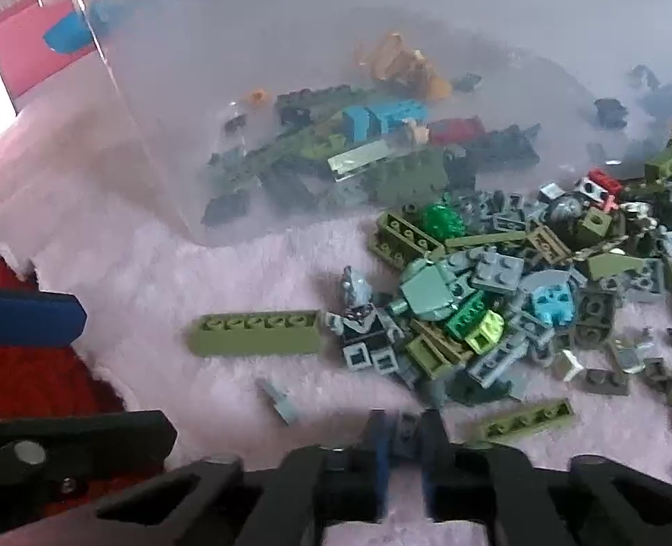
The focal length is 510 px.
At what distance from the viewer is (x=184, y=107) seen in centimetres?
18.3

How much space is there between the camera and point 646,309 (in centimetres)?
17.2

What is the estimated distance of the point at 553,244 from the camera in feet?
0.631

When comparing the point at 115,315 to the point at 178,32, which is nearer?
the point at 178,32

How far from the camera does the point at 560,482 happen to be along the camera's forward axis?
0.261 ft

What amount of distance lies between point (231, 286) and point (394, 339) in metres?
0.077

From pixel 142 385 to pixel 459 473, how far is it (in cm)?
13.5

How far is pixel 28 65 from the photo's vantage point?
0.502 m

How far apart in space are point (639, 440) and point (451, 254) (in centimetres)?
10.0

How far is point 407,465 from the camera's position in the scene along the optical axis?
149 millimetres

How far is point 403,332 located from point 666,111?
162mm

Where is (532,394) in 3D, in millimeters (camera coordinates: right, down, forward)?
(66, 41, 162)

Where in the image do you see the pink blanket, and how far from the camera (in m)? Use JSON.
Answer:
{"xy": [136, 303], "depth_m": 0.218}

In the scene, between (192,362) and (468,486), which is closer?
(468,486)

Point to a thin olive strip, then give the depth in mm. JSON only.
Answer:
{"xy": [528, 419], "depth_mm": 154}

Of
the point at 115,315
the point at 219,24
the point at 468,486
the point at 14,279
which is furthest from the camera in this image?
the point at 14,279

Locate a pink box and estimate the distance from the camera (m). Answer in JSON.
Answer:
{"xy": [21, 43], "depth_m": 0.479}

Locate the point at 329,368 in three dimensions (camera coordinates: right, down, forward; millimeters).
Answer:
(-3, 34, 184)

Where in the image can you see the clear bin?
(399, 25)

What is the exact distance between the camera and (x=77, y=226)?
0.890ft

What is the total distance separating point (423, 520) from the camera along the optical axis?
141 mm
